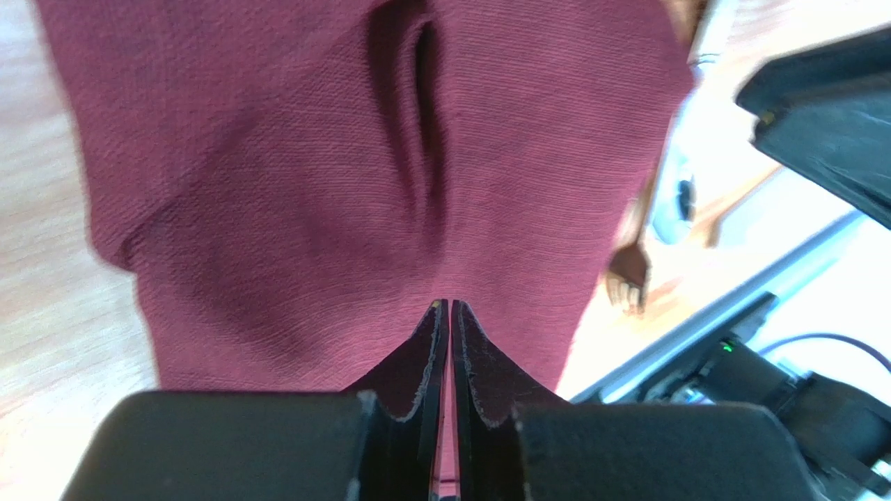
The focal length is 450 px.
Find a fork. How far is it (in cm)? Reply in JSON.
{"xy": [629, 265], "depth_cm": 23.7}
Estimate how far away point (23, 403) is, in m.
0.12
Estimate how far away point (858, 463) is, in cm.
32.2
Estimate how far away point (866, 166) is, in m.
0.10
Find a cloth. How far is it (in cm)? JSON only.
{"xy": [363, 157], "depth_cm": 12.6}
